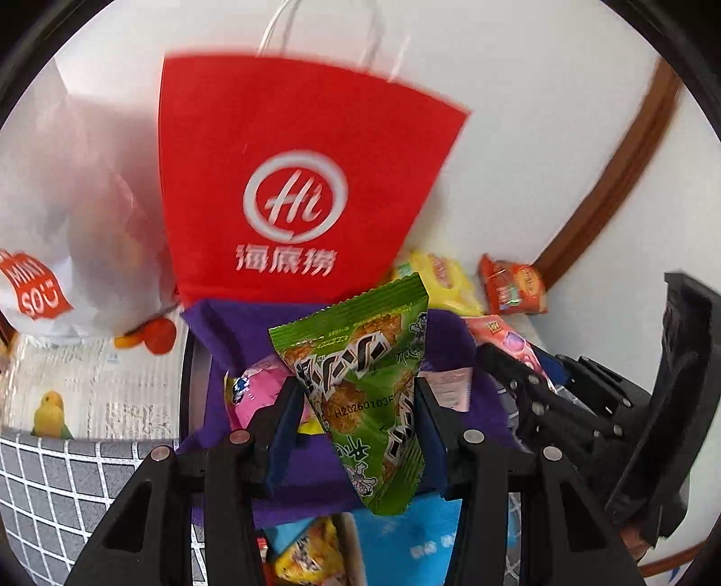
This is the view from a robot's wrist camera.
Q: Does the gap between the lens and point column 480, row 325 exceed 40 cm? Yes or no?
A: no
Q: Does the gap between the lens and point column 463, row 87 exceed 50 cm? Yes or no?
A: no
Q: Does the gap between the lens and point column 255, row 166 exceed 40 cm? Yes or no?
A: no
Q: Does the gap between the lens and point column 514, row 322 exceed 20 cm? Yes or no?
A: yes
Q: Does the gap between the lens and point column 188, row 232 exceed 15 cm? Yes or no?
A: yes
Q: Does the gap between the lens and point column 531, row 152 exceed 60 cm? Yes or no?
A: no
